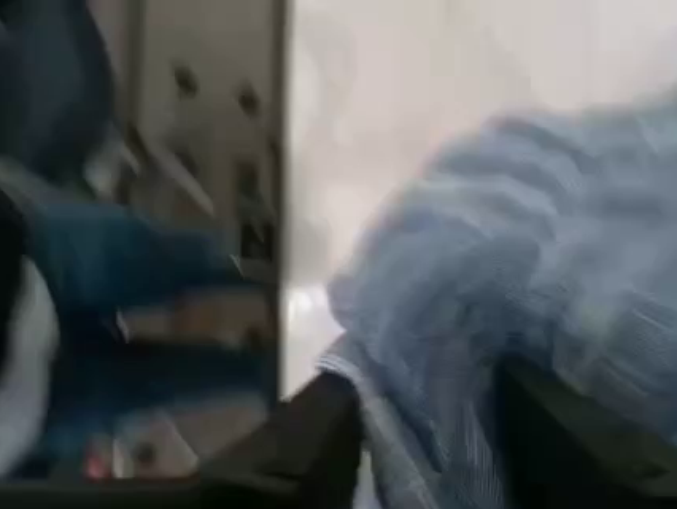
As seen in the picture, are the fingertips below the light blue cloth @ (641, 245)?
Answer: yes
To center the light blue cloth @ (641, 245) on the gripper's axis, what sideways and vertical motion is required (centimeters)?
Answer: right by 5.2 cm and up by 2.2 cm
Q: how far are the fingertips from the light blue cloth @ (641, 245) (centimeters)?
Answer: 6.1 cm
